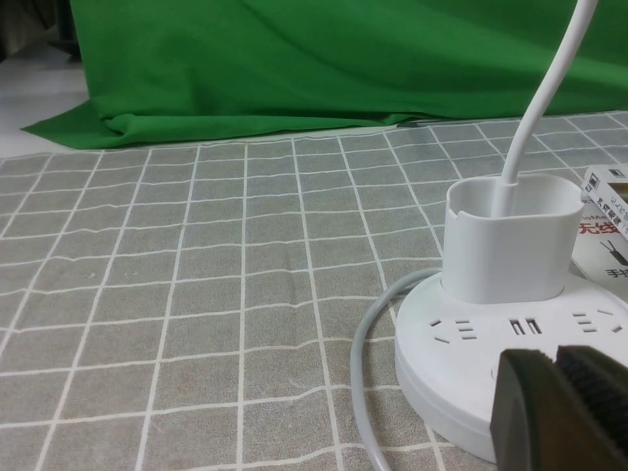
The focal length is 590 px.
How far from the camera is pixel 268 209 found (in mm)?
552

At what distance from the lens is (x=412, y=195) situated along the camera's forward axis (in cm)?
55.6

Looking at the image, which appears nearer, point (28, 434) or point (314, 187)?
point (28, 434)

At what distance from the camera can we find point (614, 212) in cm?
44.2

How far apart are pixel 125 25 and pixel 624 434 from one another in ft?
2.301

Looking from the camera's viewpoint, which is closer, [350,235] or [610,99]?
[350,235]

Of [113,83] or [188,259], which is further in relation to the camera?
[113,83]

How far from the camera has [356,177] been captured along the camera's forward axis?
597 millimetres

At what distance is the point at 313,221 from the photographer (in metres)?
0.527

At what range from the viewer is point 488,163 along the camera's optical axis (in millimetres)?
606

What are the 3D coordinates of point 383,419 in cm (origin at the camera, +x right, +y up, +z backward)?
(3.8, -10.2, -32.4)

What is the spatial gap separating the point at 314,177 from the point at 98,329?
272 mm

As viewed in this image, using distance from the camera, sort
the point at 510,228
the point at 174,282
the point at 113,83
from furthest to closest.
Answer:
the point at 113,83, the point at 174,282, the point at 510,228

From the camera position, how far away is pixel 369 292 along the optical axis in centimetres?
42.8

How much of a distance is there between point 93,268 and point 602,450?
17.89 inches

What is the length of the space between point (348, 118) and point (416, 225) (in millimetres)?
269

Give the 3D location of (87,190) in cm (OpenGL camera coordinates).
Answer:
(-23.1, 4.6, -61.1)

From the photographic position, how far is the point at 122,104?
72.7 cm

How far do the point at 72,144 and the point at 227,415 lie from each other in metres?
0.486

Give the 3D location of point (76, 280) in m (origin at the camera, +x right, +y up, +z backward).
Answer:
(-0.186, -0.036, -0.469)

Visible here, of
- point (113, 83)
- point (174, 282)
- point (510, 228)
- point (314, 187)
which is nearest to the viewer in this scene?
point (510, 228)

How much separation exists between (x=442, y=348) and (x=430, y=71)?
18.69 inches

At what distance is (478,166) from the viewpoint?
0.599 meters
